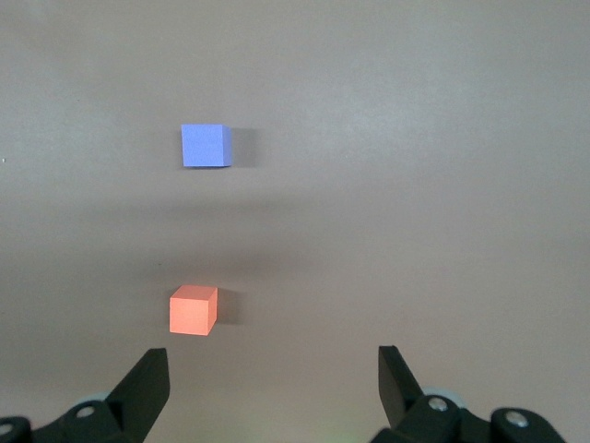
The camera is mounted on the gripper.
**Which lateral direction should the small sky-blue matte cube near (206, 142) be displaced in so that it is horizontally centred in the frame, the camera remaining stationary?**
right

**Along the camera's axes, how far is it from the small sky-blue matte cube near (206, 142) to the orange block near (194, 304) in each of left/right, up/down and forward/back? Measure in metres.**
0.032 m left, 0.244 m down and 0.051 m forward

